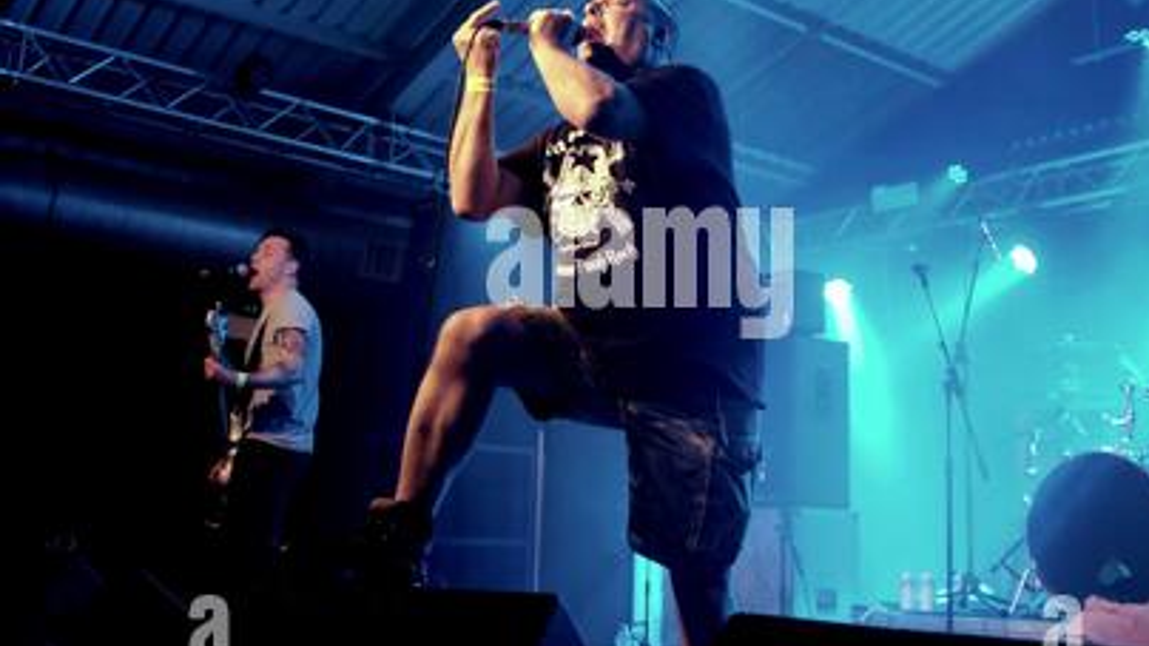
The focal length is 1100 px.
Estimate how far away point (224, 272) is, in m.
6.090
